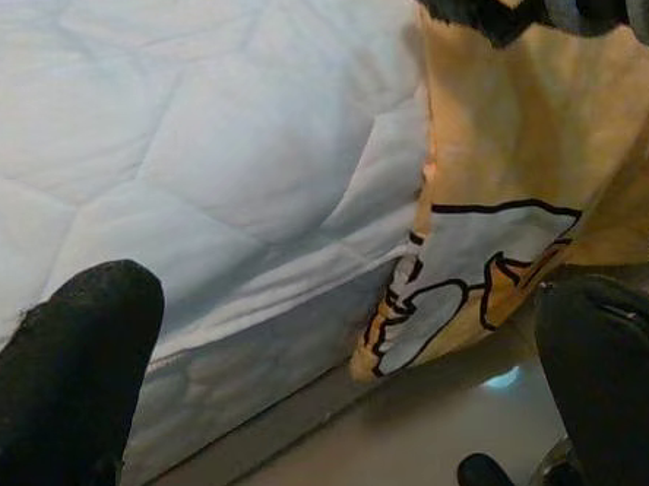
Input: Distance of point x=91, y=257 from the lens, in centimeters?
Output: 31.0 cm.
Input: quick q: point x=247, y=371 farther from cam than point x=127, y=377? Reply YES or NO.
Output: YES.
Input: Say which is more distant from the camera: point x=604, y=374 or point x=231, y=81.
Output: Point x=231, y=81.
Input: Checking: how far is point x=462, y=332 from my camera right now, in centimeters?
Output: 52.6 cm.
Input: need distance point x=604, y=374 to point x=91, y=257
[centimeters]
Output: 28.0 cm.
